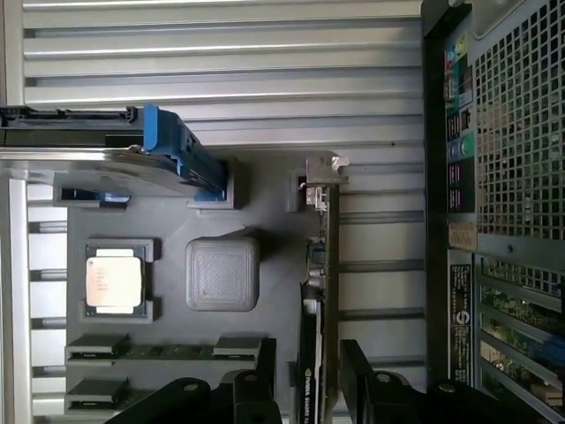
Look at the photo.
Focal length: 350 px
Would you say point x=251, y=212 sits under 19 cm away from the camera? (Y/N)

N

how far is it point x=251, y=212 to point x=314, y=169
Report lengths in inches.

5.0

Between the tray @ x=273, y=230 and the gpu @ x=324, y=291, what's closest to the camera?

gpu

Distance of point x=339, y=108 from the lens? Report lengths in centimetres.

27.9

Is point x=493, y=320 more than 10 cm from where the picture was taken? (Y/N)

Y

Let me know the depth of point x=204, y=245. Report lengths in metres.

0.135

